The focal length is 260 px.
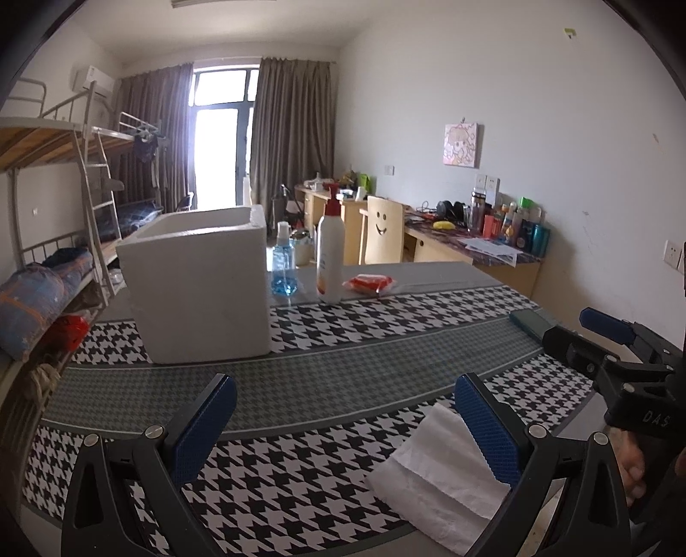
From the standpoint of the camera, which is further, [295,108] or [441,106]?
[295,108]

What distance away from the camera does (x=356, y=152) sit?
2771 mm

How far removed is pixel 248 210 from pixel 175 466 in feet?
1.23

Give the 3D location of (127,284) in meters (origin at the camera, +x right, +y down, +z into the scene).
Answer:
(-0.233, -0.015, 0.213)

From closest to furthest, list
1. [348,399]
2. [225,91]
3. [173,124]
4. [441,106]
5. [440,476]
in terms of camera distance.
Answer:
1. [440,476]
2. [348,399]
3. [441,106]
4. [173,124]
5. [225,91]

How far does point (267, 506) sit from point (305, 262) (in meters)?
2.62

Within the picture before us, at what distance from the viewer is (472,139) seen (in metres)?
1.25

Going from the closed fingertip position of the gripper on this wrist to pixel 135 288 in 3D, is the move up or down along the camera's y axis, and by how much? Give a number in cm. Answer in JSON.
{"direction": "up", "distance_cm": 4.6}

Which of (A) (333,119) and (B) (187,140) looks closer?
(B) (187,140)

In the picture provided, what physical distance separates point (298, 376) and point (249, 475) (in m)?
0.13

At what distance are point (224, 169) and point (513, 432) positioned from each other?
13.231ft

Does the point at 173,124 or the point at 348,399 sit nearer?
the point at 348,399

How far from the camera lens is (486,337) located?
0.38 meters

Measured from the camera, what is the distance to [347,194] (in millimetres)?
1909

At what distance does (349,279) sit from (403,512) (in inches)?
16.12

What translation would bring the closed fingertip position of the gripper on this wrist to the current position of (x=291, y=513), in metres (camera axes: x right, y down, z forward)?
(-0.040, 0.128, 0.017)

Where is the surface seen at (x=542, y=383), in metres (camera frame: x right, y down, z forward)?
(0.278, 0.120, 0.281)

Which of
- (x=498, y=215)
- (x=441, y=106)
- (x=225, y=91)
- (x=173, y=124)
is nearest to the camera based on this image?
(x=498, y=215)

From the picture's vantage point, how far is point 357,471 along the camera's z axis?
0.19m

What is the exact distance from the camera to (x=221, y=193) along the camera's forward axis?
329.3 centimetres

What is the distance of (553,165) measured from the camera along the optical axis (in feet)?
2.74

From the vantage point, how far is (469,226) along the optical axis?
49.13 inches

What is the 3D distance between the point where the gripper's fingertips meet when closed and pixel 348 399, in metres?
0.15

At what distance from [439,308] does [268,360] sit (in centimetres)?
31.1

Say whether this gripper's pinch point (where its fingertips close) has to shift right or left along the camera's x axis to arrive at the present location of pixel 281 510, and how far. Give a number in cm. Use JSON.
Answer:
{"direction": "left", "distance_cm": 4.8}

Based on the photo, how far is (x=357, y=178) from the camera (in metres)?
2.75

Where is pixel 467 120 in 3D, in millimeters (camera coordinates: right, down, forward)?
(772, -1118, 1244)
